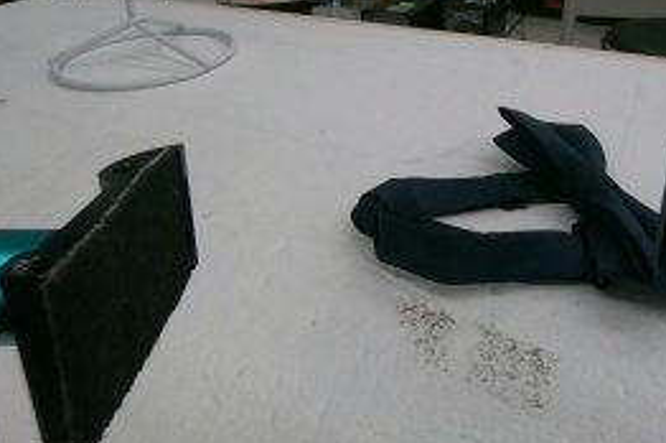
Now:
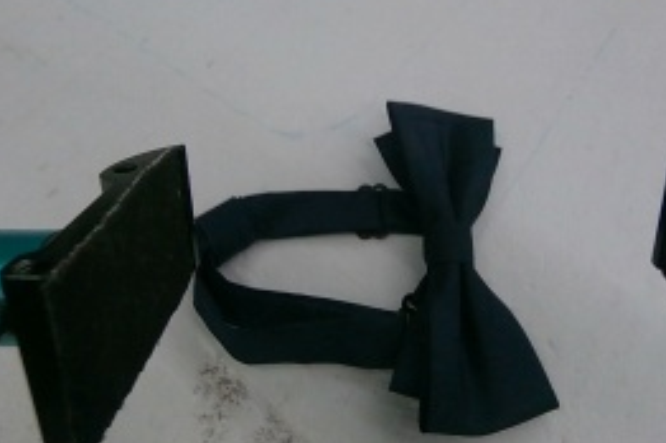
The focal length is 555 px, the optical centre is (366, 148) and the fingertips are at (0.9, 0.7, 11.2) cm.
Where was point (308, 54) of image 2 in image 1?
[404, 119]
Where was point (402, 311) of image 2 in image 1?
[576, 232]
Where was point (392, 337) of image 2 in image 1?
[577, 251]
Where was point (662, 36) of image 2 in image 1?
out of view
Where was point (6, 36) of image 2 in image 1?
[135, 134]
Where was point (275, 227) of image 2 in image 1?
[430, 206]
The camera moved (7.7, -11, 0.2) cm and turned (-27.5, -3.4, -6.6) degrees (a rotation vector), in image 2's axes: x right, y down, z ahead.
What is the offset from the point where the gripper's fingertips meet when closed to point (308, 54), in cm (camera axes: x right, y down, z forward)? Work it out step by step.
Match in image 1: (404, 119)
Lens distortion: small
Without the rotation = (404, 119) rotated by (27.5, 3.4, 6.6) degrees = (467, -171)
Shift in y = -171 - 54 = -225 px
Pixels from centre = -171 - 148 = -319 px
Depth = (focal length * move down - pixels from centre * move ahead) / shift = (555 * (-11) - (-319) * 0.2) / (-225) = (-6105 - (-63.8)) / (-225) = -6041.2 / (-225) = 26.8 cm
Right of the camera = (x - centre x) * depth / focal length = (308 - 366) * 26.8 / 555 = -2.8 cm
Down from the camera = (y - centre y) * depth / focal length = (54 - 148) * 26.8 / 555 = -4.5 cm
Offset = (right, down, depth) - fingertips = (-2.8, -4.5, 26.8) - (0.9, 0.7, 11.2) = (-3.7, -5.2, 15.6) cm
If I closed now, would that point be between the fingertips? no
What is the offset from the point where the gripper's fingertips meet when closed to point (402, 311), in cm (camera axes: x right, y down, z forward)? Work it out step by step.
Match in image 1: (576, 232)
Lens distortion: small
Without the rotation = (576, 232) rotated by (27.5, 3.4, 6.6) degrees = (627, -15)
Shift in y = -15 - 311 = -326 px
Pixels from centre = -15 - 148 = -163 px
Depth = (focal length * move down - pixels from centre * move ahead) / shift = (555 * (-11) - (-163) * 0.2) / (-326) = (-6105 - (-32.6)) / (-326) = -6072.4 / (-326) = 18.6 cm
Right of the camera = (x - centre x) * depth / focal length = (402 - 366) * 18.6 / 555 = 1.2 cm
Down from the camera = (y - centre y) * depth / focal length = (311 - 148) * 18.6 / 555 = 5.5 cm
Offset = (right, down, depth) - fingertips = (1.2, 5.5, 18.6) - (0.9, 0.7, 11.2) = (0.3, 4.8, 7.4) cm
If I closed now, would that point be between the fingertips? no
